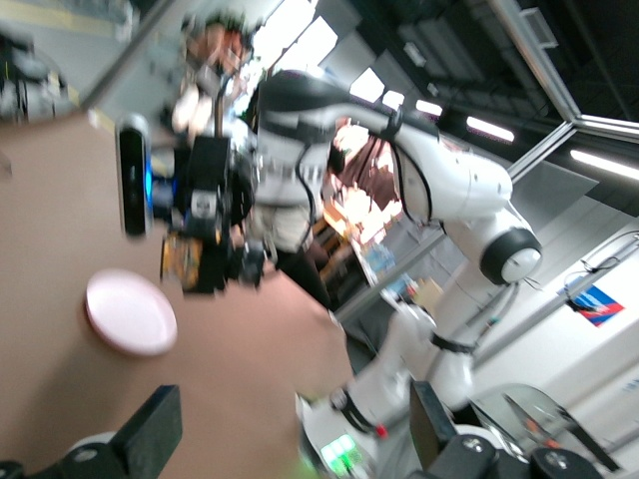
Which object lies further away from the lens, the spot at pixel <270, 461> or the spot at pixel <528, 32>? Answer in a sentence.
It's the spot at pixel <528, 32>.
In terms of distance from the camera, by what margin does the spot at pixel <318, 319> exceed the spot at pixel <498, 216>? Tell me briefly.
Estimated 83.5 cm.
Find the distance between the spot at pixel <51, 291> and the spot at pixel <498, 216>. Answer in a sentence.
I get 78.0 cm.
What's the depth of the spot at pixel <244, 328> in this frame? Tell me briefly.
Approximately 104.5 cm.
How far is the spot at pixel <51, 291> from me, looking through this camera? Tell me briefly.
About 66.7 cm.
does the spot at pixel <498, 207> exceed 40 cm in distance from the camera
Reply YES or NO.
YES
